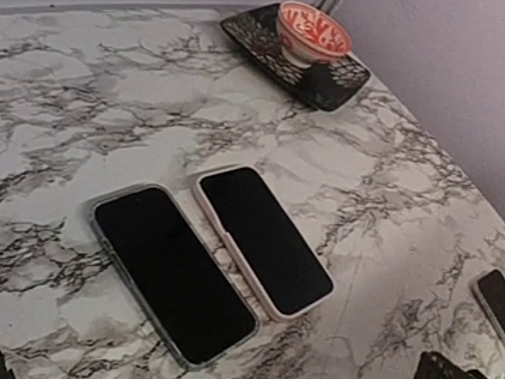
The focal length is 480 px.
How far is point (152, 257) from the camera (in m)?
0.353
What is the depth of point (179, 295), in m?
0.339
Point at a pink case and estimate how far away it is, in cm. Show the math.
Location: (266, 240)
Opposite edges: (216, 169), (309, 309)
Size in the image = √((309 − 216)² + (309 − 169)²) = 168 px
True size ≈ 15.1 cm
Distance from the camera = focal length × true size / size in the image = 480 × 15.1 / 168 = 43.1 cm
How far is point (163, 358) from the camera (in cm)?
30.9
